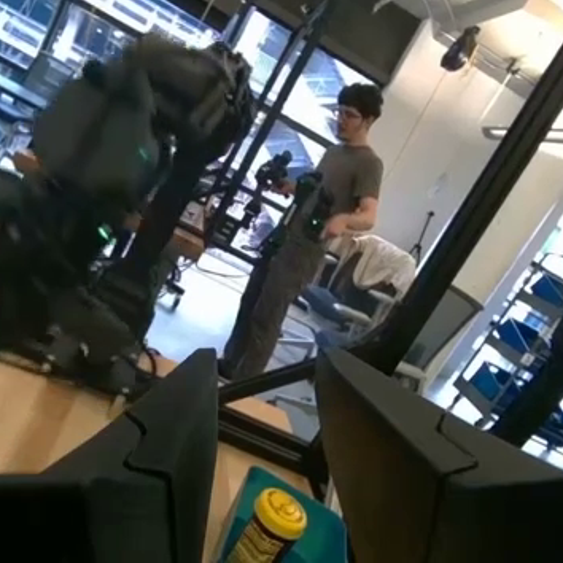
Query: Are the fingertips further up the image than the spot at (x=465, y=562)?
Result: yes
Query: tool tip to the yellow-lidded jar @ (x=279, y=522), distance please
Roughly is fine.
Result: 400 millimeters
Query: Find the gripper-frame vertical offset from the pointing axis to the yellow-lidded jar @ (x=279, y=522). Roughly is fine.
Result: 302 millimeters down
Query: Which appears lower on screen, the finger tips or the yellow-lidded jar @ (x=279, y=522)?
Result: the yellow-lidded jar @ (x=279, y=522)
